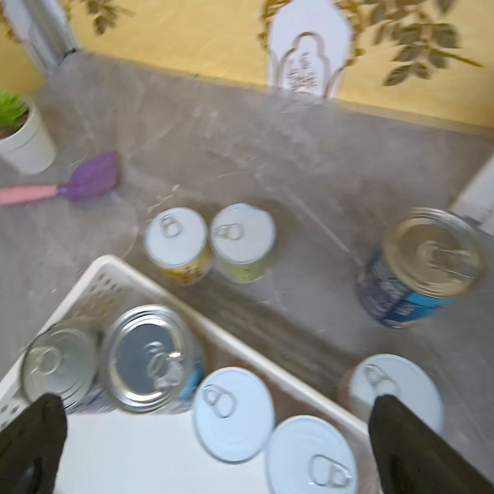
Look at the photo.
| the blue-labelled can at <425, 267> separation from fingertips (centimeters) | 28.0 |
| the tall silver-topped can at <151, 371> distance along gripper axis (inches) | 5.4 |
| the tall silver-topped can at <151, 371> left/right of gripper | left |
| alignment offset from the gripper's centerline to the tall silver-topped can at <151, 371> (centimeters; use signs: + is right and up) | [-5.4, -14.5] |
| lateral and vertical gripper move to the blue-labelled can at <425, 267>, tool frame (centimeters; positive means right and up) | [19.2, -7.6] |
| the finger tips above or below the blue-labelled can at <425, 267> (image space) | below |
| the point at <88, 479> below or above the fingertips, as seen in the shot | below |
